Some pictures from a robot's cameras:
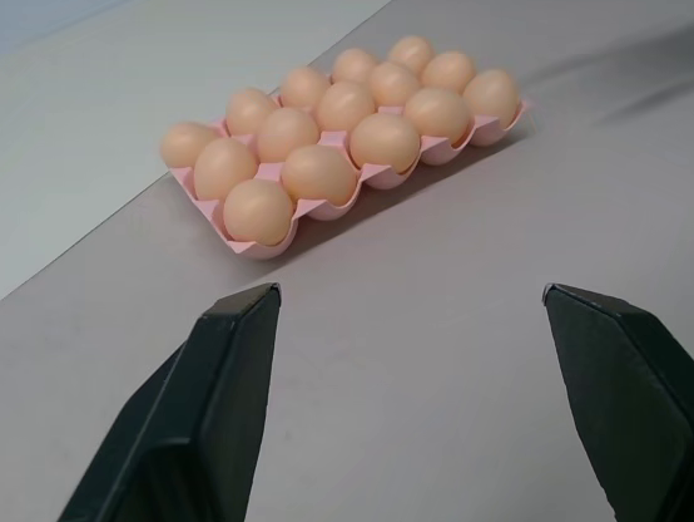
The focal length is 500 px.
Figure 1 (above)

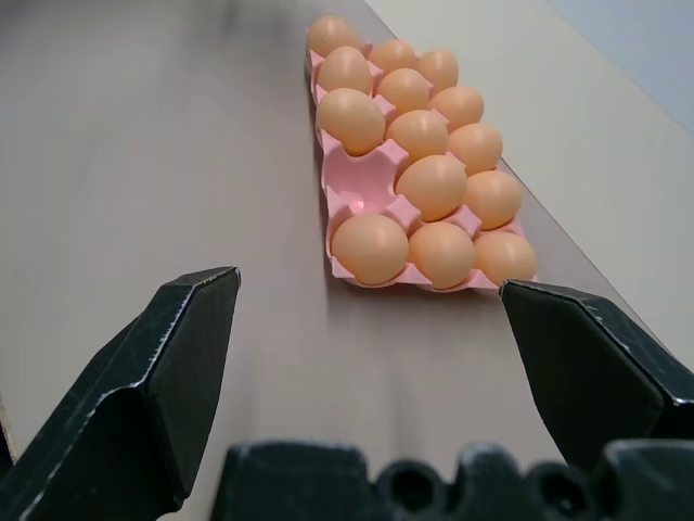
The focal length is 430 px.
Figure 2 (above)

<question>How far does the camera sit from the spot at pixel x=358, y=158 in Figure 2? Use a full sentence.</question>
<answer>The depth of the spot at pixel x=358, y=158 in Figure 2 is 27.4 cm.</answer>
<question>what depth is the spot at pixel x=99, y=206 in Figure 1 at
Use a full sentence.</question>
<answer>The distance from the camera to the spot at pixel x=99, y=206 in Figure 1 comes out to 34.9 cm.</answer>
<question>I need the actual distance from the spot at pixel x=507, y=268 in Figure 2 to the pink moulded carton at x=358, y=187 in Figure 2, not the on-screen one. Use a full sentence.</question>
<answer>The actual distance between the spot at pixel x=507, y=268 in Figure 2 and the pink moulded carton at x=358, y=187 in Figure 2 is close to 10.3 cm.</answer>
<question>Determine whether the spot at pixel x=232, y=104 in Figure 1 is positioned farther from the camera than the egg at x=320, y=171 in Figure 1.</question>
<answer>Yes</answer>
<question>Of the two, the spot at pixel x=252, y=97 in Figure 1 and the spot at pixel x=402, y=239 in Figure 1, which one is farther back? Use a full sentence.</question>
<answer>Of the spot at pixel x=252, y=97 in Figure 1 and the spot at pixel x=402, y=239 in Figure 1, the one sitting further away is the spot at pixel x=252, y=97 in Figure 1.</answer>
